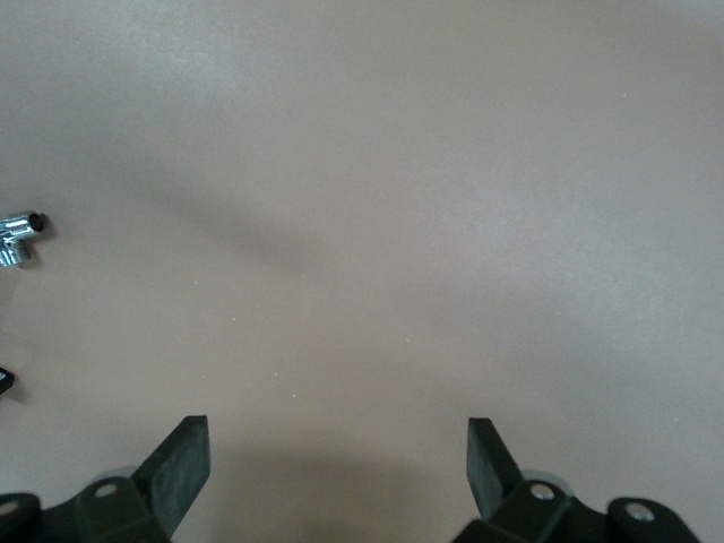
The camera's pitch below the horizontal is 78°.
